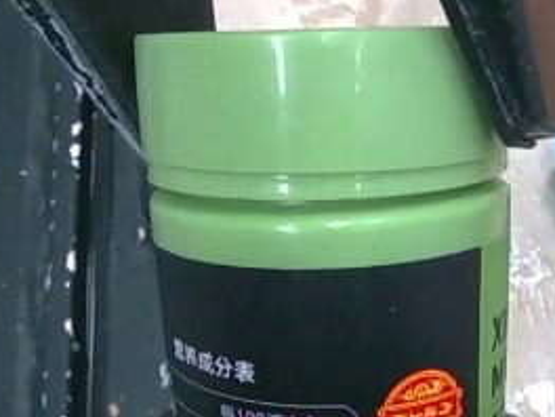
What's the biggest dimension of the small round green cap in inches?

1.6 inches.

Let's figure out how wide the small round green cap is. Report lengths in inches.

0.7 inches.

Camera distance of the green pill bottle in inches?

3.6 inches.

